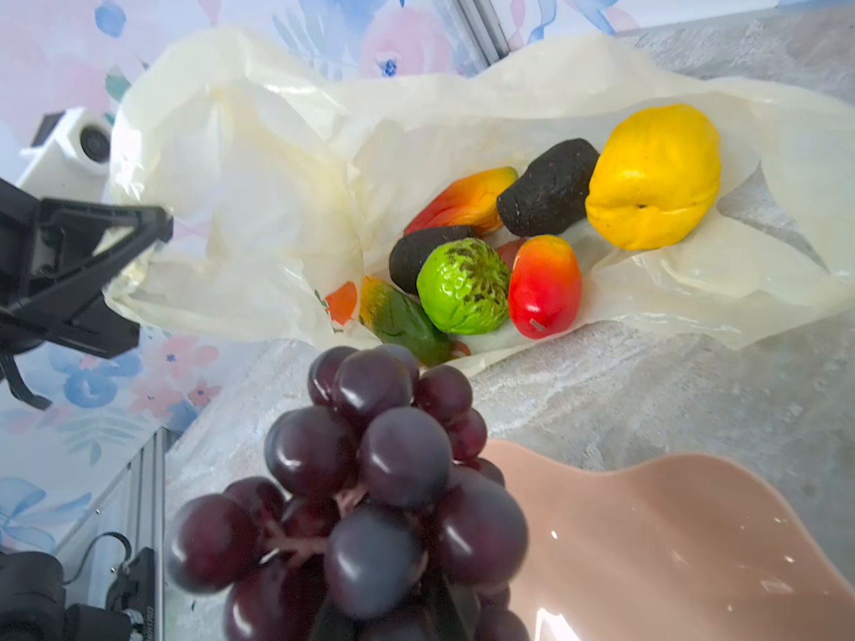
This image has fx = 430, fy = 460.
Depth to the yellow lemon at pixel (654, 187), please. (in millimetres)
251 millimetres.
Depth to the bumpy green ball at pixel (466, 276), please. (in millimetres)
302 millimetres.
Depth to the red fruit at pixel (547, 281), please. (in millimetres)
275 millimetres.
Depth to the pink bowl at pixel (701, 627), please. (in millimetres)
164 millimetres.
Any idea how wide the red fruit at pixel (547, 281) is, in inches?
1.8 inches.
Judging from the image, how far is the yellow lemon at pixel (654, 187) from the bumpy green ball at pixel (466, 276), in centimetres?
12.0 centimetres.
